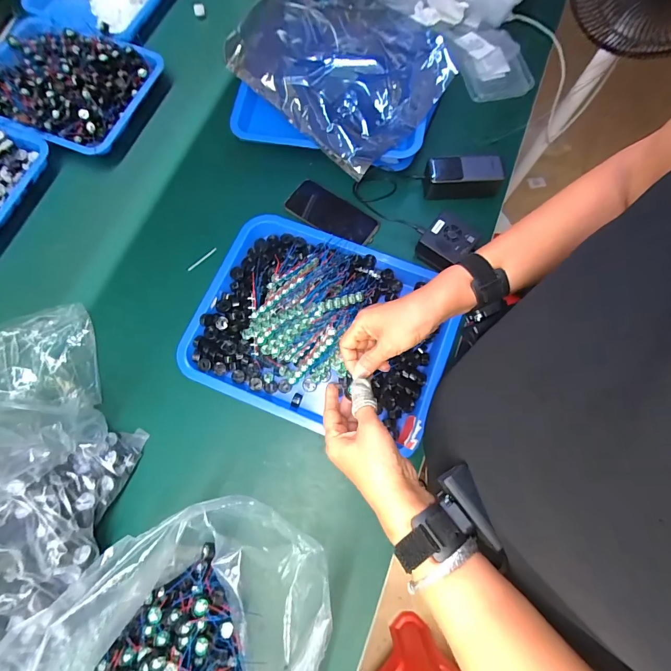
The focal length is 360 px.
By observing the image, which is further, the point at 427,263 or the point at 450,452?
the point at 427,263

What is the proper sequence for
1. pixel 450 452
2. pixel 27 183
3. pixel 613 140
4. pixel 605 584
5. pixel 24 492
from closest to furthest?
pixel 605 584 < pixel 450 452 < pixel 24 492 < pixel 27 183 < pixel 613 140

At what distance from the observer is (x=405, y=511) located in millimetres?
293

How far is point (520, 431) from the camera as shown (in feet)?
0.797

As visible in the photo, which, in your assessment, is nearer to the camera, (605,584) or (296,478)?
(605,584)

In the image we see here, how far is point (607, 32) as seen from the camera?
59.0cm

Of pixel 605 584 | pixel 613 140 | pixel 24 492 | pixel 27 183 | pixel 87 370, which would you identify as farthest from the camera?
pixel 613 140

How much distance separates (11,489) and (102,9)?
92.1cm

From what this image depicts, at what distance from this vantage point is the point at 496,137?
70.2cm

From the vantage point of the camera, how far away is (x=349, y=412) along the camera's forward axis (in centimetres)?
41.2

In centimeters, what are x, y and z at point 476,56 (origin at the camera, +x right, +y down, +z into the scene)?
(27.9, -55.2, 70.9)

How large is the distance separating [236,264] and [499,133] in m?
0.573

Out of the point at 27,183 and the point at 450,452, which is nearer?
the point at 450,452

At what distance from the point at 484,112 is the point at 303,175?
0.385 meters

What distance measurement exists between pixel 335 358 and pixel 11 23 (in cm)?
87.8

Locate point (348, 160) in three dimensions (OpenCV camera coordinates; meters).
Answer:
(0.022, -0.286, 0.587)

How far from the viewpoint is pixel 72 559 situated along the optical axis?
17.11 inches

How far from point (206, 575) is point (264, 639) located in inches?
4.34

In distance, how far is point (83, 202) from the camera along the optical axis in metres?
0.697

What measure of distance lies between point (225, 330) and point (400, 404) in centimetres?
29.0

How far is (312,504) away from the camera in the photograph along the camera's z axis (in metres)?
0.517

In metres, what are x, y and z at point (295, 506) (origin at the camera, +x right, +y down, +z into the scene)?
(-0.058, 0.244, 0.513)

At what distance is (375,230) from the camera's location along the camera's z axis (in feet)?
2.060
